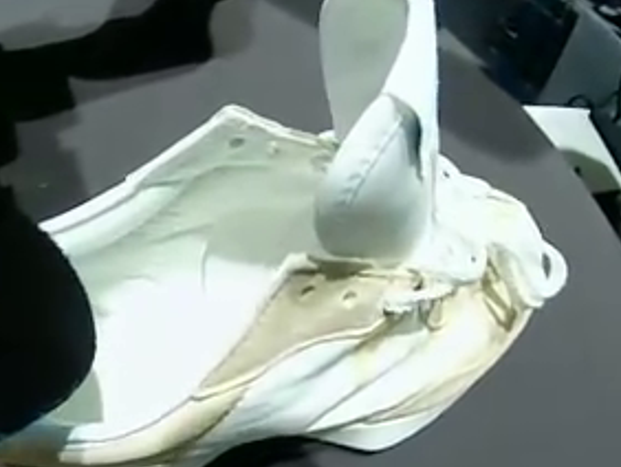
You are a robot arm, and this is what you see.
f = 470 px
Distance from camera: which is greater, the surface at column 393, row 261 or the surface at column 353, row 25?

surface at column 393, row 261

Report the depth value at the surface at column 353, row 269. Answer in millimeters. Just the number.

123

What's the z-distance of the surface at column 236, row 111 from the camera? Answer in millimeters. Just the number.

131

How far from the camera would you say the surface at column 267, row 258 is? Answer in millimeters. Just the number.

189

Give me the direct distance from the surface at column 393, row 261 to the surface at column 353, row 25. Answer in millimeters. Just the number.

65

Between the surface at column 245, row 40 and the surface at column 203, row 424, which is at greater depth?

surface at column 245, row 40

